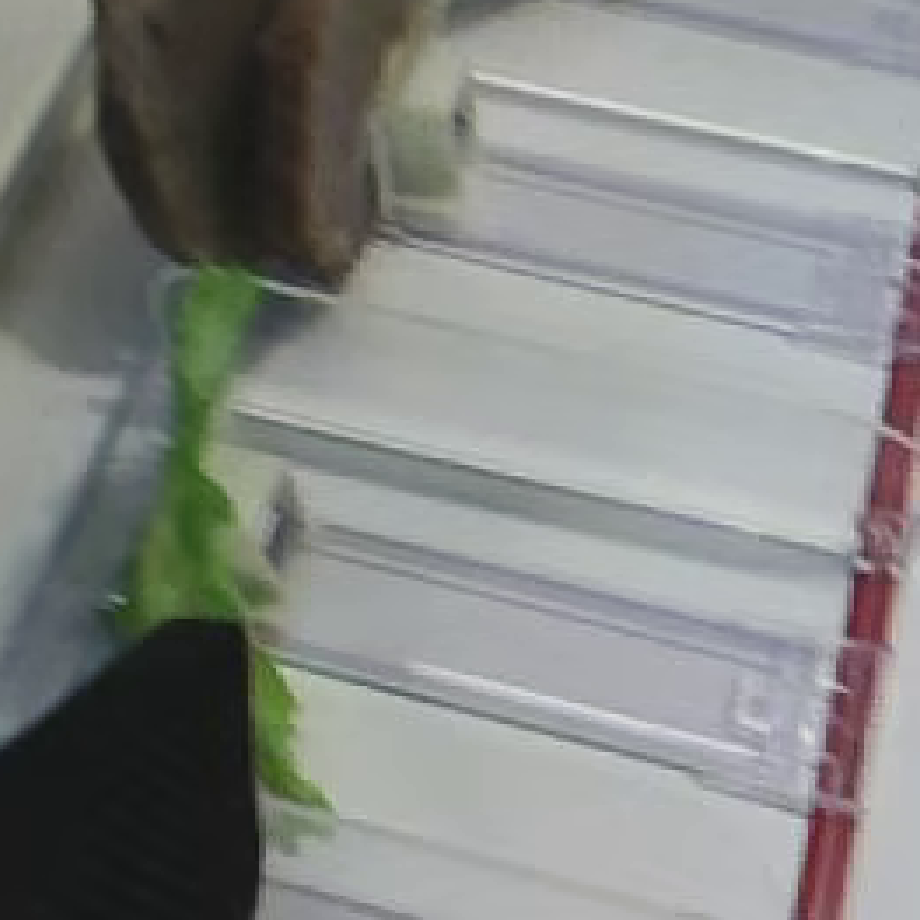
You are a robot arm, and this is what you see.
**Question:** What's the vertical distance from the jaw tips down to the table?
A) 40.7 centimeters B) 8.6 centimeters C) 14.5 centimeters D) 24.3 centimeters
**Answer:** D

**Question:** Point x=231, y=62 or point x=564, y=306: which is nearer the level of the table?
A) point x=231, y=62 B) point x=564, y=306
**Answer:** B

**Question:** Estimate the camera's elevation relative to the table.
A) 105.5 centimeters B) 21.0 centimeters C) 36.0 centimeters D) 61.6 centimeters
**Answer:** C

